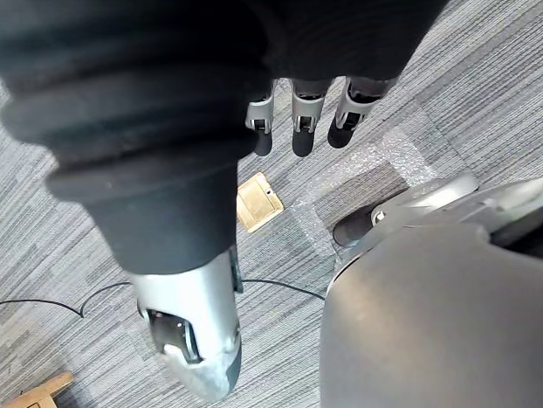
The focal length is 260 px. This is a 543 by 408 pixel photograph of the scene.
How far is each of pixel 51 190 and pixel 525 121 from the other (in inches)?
27.29

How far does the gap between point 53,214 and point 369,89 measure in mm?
969

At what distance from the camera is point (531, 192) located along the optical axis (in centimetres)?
13.3

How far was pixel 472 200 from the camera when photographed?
152 millimetres

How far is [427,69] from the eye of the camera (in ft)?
1.774

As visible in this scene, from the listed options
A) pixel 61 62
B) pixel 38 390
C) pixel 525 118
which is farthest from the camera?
pixel 38 390

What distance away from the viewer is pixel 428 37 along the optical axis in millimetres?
546

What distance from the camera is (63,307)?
2.499 feet

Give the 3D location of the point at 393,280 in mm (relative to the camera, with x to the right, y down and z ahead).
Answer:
(45, 29, 99)

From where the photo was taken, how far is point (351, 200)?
1.846 ft

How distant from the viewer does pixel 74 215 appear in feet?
2.472

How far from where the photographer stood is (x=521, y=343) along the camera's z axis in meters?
0.058

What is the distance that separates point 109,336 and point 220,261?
0.867 m

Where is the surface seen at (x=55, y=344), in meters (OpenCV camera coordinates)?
(-0.666, 0.433, 0.768)

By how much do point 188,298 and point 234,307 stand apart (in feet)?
0.057

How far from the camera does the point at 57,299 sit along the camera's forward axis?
0.768 m

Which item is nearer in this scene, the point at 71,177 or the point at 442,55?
the point at 71,177

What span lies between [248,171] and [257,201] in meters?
0.074

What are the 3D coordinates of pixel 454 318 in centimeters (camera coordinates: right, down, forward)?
(5.0, 3.1, 7.2)

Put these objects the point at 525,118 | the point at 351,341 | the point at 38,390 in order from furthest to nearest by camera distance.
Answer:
the point at 38,390 → the point at 525,118 → the point at 351,341

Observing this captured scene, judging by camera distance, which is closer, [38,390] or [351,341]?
[351,341]

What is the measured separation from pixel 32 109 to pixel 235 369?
0.271 feet

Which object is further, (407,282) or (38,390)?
(38,390)
